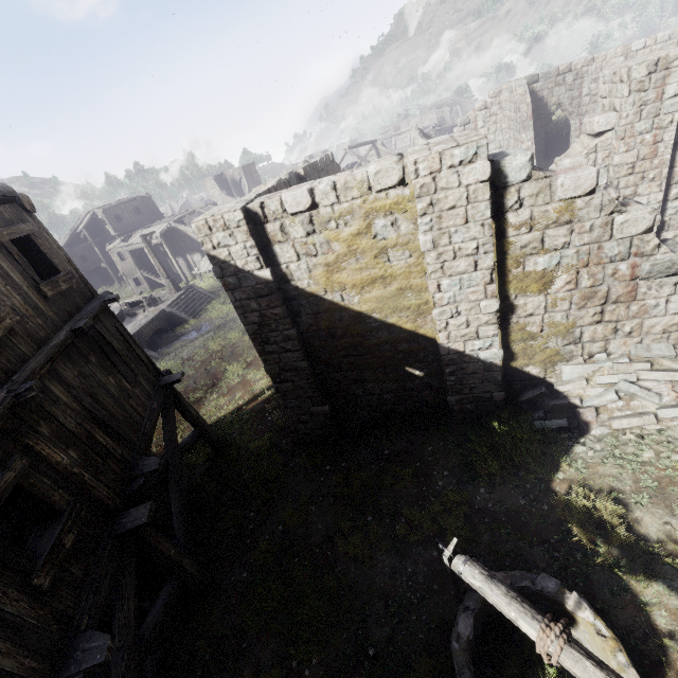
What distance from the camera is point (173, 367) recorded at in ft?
63.0

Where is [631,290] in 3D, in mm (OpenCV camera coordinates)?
(5930, -976, 6863)

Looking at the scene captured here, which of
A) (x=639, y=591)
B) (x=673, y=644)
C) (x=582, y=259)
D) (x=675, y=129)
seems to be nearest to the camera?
(x=673, y=644)

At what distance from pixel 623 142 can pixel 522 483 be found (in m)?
9.48

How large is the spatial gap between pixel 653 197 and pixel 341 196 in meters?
9.64

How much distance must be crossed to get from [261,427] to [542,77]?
24614mm

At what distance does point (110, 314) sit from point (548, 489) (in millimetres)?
11007

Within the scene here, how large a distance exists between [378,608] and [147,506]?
185 inches

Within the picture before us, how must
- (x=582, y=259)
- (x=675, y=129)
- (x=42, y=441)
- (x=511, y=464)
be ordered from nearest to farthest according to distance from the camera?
1. (x=42, y=441)
2. (x=582, y=259)
3. (x=511, y=464)
4. (x=675, y=129)

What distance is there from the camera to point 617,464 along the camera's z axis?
6359 mm

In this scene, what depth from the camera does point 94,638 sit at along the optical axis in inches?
179

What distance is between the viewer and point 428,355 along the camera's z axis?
8547mm

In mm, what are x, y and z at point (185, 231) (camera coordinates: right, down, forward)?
(-15170, -10656, 33594)

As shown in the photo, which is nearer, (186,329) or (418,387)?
(418,387)

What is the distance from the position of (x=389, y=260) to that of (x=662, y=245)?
5.04 m

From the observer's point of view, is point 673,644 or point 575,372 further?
point 575,372

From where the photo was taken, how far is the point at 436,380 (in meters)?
8.96

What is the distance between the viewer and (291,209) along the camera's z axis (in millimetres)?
7023

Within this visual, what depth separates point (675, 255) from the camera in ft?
20.9

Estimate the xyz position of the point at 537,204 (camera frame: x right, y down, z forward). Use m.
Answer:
(3.66, -2.47, 6.25)

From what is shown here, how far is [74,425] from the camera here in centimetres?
620

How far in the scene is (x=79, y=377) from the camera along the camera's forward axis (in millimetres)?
6898

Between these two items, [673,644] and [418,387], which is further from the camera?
[418,387]
